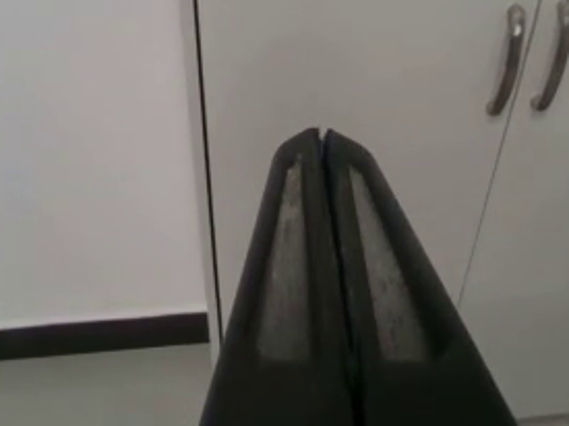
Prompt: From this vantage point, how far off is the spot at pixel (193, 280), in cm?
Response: approx. 94.9 cm

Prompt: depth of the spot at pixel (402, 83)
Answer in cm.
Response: approx. 47.1 cm

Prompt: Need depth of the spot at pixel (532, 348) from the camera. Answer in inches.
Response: approx. 28.8 in

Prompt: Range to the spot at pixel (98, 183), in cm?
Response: approx. 81.7 cm

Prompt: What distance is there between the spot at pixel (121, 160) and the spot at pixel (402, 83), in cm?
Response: approx. 42.9 cm

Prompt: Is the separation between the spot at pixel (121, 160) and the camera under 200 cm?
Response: yes

